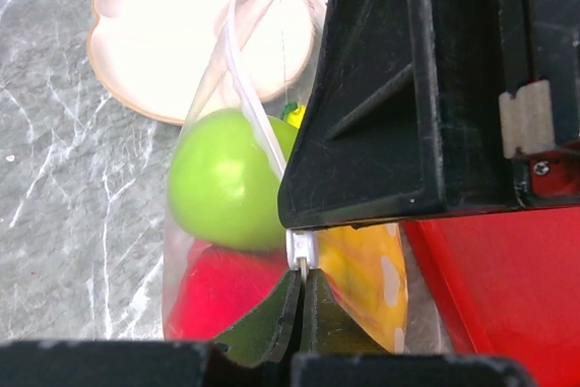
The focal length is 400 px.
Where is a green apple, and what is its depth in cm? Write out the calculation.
Location: (221, 188)
Endpoints: (215, 112), (229, 247)
Size in pixels = √((229 - 215)² + (247 - 112)²) = 136 px
Actual size ≈ 6.6 cm
Distance from the camera = focal length · actual size / size in pixels = 400 · 6.6 / 136 = 19.4 cm
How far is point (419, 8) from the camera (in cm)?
6.4
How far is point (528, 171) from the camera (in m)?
0.070
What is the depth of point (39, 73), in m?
0.384
